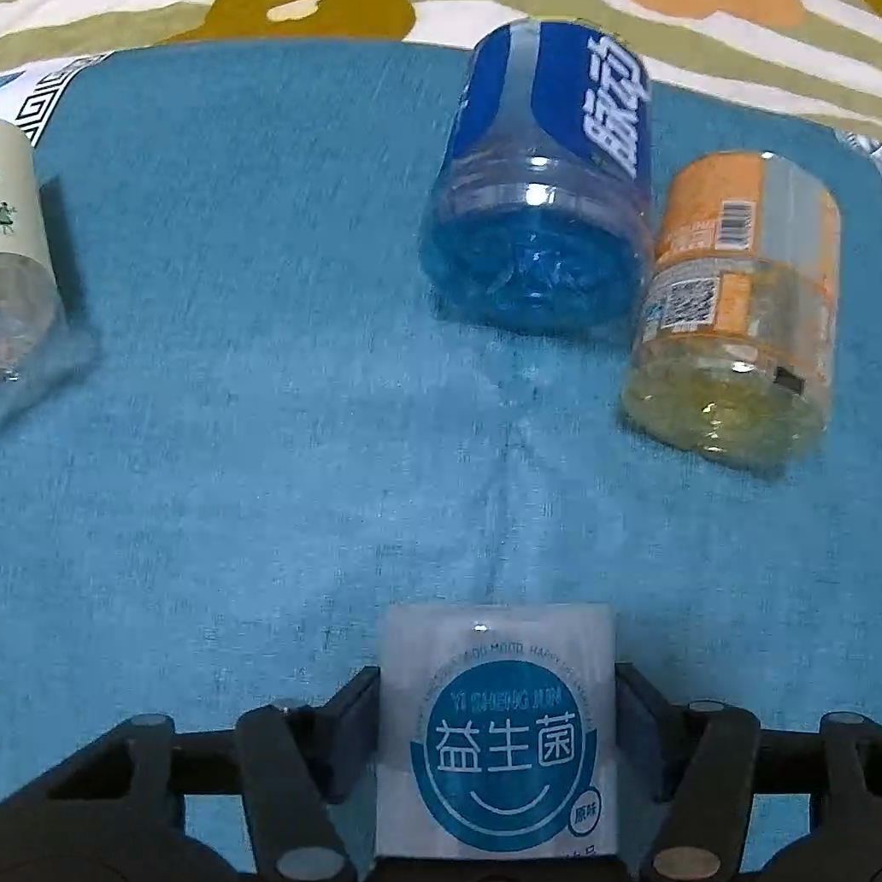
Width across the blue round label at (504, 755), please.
Something like 1.4 inches.
